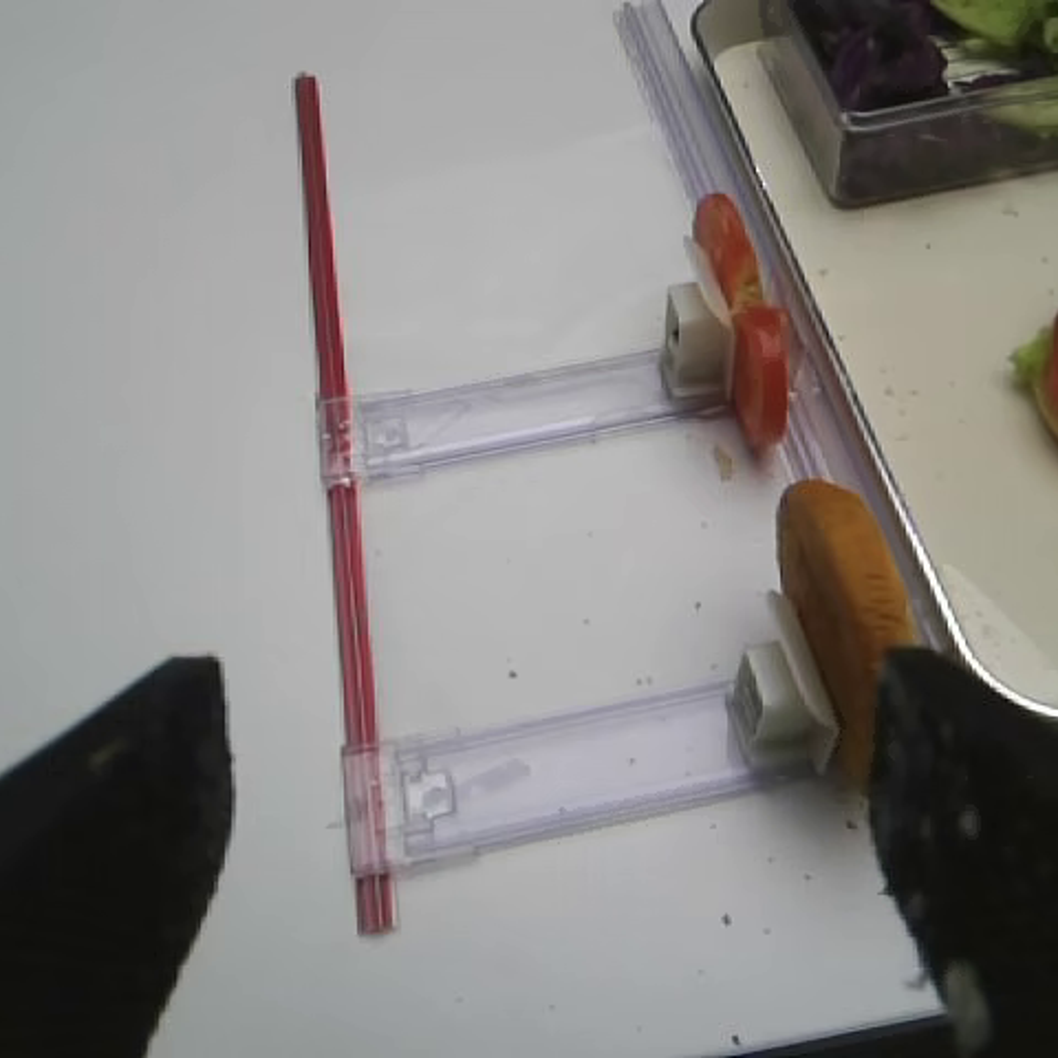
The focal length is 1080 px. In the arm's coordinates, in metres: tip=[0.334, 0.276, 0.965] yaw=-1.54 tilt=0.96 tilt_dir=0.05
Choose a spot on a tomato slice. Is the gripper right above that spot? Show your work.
Tomato slice: at (759, 329)
Spot straight below the gripper: (575, 1003)
Offset right in the image ≈ 0.066 m
Offset up in the image ≈ 0.188 m
Image right, in the arm's axes = (cos(yaw), sin(yaw)) = (cos(-1.54), sin(-1.54)) = (0.031, -1.000)
Image up, in the arm's axes = (-sin(yaw), cos(yaw)) = (1.000, 0.031)
Move = offset right · image right + offset up · image up = 0.066 · (0.031, -1.000) + 0.188 · (1.000, 0.031) = (0.190, -0.060) m
Goal = tip + move = (0.334, 0.276) + (0.190, -0.060) = (0.524, 0.216) m
Length of the move = √(0.190² + (-0.060)²) = 0.199 m
Lined up (within 0.02 m)? 0.199 ≥ 0.02, so no
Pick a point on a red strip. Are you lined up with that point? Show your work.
Red strip: at (349, 571)
Spot straight below the gripper: (575, 1003)
Offset right in the image ≈ -0.075 m
Offset up in the image ≈ 0.137 m
Image right, in the arm's axes = (cos(yaw), sin(yaw)) = (cos(-1.54), sin(-1.54)) = (0.031, -1.000)
Image up, in the arm's axes = (-sin(yaw), cos(yaw)) = (1.000, 0.031)
Move = offset right · image right + offset up · image up = -0.075 · (0.031, -1.000) + 0.137 · (1.000, 0.031) = (0.135, 0.079) m
Goal = tip + move = (0.334, 0.276) + (0.135, 0.079) = (0.469, 0.355) m
Length of the move = √(0.135² + 0.079²) = 0.156 m
Lined up (within 0.02 m)? 0.156 ≥ 0.02, so no
